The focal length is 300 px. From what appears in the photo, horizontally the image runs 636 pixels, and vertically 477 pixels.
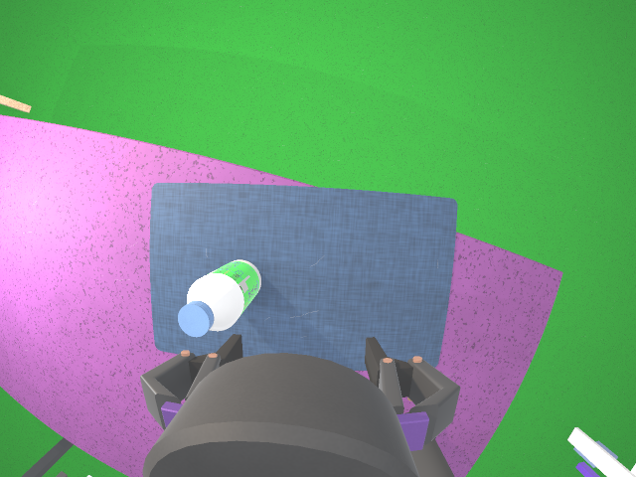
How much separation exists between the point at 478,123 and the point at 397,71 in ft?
1.39

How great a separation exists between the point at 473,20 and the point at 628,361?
251.0 cm

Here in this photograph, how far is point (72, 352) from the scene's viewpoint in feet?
1.39

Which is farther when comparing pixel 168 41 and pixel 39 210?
pixel 168 41

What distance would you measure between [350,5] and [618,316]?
2.39 metres

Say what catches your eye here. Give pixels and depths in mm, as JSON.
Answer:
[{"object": "bottle", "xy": [220, 298], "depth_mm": 271}]

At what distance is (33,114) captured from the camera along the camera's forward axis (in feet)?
3.68

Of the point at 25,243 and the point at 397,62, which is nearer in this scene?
the point at 25,243

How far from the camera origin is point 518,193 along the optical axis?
1.18 m

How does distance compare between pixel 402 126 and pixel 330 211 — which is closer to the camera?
pixel 330 211

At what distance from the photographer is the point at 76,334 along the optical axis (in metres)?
0.42

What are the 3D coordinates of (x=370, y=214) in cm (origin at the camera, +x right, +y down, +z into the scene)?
(7.1, -3.3, 41.1)

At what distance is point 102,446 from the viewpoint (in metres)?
0.44

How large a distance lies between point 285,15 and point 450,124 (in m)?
0.89

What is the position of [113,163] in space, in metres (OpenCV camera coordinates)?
(-0.329, -0.121, 0.403)

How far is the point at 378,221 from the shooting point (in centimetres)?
41.2

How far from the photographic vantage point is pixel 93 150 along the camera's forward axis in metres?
0.40

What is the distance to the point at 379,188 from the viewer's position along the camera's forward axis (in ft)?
3.84
